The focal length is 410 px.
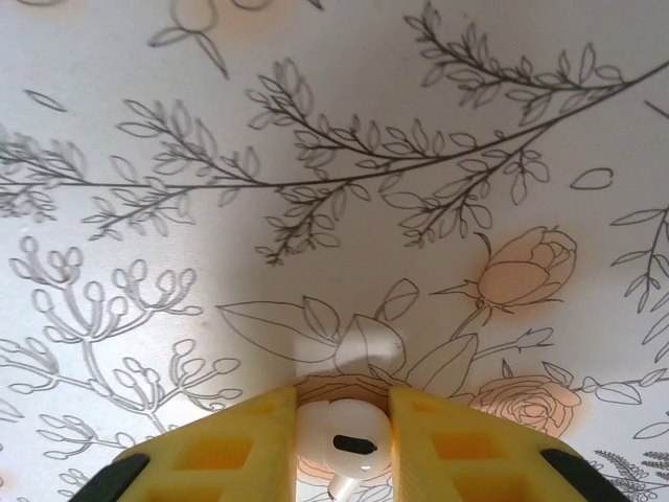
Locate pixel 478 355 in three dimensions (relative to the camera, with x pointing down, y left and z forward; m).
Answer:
(0.022, -0.030, 0.087)

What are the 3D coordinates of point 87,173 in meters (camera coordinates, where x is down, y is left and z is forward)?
(-0.013, 0.043, 0.070)

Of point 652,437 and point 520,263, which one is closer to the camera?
point 520,263

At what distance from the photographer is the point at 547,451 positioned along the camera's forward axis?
0.062 metres

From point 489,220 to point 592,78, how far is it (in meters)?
0.027

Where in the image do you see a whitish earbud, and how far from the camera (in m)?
(350, 435), 0.083 m

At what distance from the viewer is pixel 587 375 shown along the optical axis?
90 mm

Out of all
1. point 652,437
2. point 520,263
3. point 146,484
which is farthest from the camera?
point 652,437

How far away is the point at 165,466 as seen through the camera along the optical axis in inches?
2.37

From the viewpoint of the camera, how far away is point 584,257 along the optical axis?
7.6 centimetres

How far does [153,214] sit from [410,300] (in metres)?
0.051

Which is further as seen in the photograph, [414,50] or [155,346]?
[155,346]

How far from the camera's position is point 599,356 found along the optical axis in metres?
0.087

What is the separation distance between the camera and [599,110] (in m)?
0.064

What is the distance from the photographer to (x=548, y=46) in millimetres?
60

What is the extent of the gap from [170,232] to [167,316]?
19 mm

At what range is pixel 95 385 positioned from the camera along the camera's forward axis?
0.092 m
